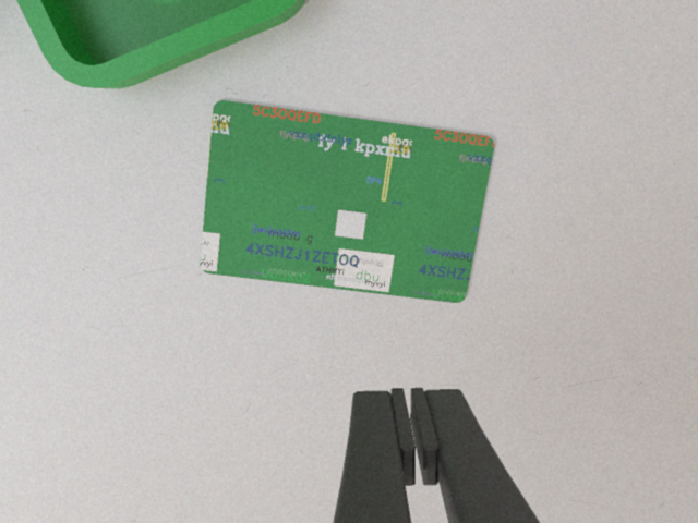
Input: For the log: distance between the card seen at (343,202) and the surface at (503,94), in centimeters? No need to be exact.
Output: 6 cm.
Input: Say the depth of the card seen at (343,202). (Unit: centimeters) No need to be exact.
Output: 20 cm.
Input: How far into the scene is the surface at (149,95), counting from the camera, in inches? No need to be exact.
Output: 8 in.
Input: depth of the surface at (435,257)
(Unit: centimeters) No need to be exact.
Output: 21 cm.
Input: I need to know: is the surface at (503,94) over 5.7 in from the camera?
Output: Yes.
